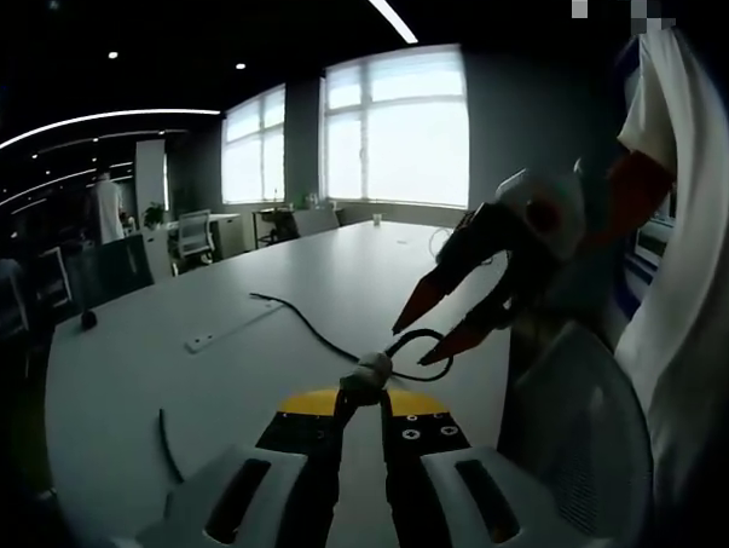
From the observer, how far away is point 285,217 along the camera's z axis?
3081mm

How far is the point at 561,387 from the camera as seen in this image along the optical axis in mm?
240

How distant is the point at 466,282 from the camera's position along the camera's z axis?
84.8cm

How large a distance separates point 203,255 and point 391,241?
3.009m

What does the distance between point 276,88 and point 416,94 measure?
2.346m

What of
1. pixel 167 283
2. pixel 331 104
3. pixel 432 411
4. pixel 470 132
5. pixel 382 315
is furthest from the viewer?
pixel 331 104

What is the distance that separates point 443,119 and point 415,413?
275.1 centimetres

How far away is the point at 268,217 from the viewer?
3187 mm

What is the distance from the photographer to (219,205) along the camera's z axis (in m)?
4.307

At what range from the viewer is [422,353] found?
1.574 feet

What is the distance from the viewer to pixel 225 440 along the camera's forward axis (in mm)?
261

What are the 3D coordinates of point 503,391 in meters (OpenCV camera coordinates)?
(0.238, 0.200, 0.357)

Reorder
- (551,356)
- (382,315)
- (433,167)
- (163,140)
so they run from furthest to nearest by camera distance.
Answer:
(163,140), (433,167), (382,315), (551,356)

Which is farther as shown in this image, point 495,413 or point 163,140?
point 163,140

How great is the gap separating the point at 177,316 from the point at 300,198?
2.897 metres

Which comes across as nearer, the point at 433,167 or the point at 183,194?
the point at 433,167

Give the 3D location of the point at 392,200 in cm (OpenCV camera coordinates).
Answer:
(30.5, -80.6, 270.7)

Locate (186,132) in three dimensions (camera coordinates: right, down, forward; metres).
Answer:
(-4.378, -3.500, 4.457)

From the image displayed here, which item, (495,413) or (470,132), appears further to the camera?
(470,132)

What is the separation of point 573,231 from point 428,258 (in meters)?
1.020

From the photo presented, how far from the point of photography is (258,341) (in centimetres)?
50.6

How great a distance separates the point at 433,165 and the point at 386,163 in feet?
1.756

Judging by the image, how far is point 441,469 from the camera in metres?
0.049
